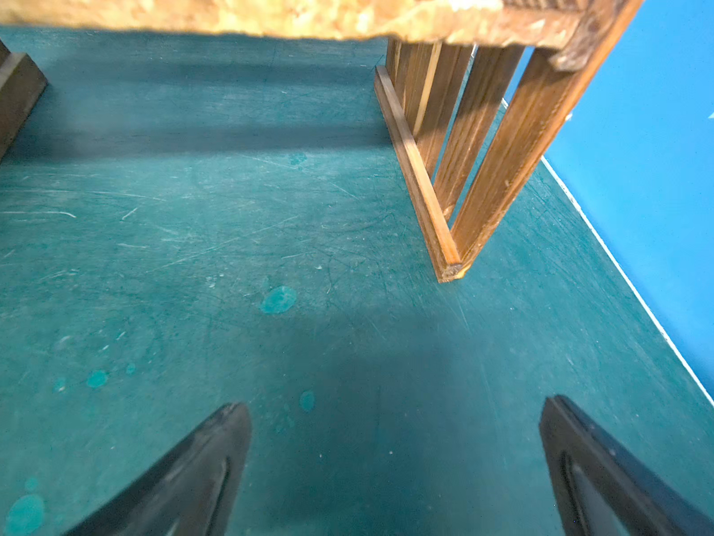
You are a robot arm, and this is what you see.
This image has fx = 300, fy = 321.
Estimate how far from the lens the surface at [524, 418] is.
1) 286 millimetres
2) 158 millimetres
2) 158 millimetres
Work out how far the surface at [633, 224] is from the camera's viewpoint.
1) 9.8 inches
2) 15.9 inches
1) 9.8 inches
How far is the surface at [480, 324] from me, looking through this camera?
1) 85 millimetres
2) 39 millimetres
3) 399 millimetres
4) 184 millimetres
4) 184 millimetres
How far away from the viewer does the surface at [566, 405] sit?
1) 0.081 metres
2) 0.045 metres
1) 0.081 metres
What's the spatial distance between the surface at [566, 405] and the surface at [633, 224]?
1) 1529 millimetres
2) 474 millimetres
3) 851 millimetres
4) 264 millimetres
4) 264 millimetres
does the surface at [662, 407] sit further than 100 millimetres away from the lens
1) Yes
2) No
1) Yes
